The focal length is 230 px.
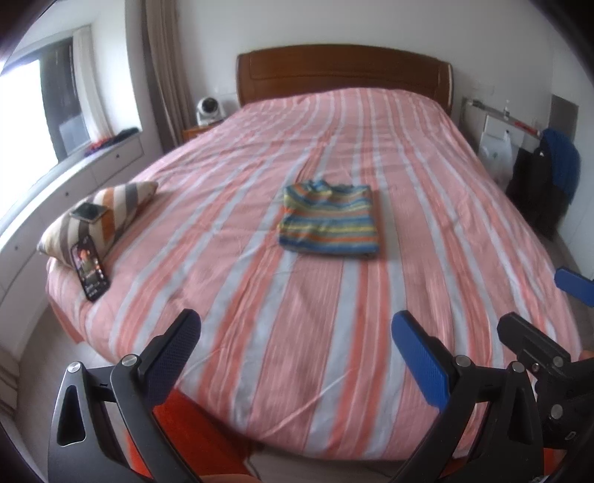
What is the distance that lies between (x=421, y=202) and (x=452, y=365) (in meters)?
0.567

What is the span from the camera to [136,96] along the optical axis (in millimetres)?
1368

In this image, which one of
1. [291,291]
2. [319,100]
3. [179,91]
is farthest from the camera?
[179,91]

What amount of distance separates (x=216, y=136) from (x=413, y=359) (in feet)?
4.118

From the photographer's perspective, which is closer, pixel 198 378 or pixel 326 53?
pixel 198 378

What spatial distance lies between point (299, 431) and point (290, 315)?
16.9 cm

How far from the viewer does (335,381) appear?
253 millimetres

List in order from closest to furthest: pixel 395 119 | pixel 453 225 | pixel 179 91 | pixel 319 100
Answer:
pixel 453 225 → pixel 395 119 → pixel 319 100 → pixel 179 91

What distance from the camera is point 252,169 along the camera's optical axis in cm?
69.9

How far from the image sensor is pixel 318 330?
303 mm

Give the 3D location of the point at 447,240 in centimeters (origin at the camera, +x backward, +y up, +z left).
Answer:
(-42.1, 1.2, -33.5)

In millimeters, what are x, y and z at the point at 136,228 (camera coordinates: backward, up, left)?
(-507, 47, 423)

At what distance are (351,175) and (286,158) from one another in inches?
9.55

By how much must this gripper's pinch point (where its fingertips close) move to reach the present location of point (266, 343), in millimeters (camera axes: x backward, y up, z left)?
(-165, -100, 39)

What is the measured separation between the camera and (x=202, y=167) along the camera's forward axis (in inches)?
30.26

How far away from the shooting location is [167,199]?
1.986 feet

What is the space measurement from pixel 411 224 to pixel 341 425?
0.422m

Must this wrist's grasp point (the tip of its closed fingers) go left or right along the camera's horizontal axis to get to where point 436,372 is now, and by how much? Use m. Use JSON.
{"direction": "right", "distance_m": 0.052}

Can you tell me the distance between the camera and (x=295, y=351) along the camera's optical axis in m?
0.286

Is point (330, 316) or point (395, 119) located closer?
point (330, 316)

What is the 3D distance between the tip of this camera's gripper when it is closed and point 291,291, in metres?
0.227

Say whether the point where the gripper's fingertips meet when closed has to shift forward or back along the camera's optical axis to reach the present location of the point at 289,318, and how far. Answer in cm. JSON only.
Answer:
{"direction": "forward", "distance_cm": 19.0}

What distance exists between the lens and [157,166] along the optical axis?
2.760 ft

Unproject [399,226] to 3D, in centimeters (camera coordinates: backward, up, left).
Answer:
(-46.1, 4.3, -22.7)

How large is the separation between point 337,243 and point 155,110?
228.5 cm

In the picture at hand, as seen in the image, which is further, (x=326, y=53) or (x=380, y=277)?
(x=326, y=53)

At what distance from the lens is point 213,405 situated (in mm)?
235
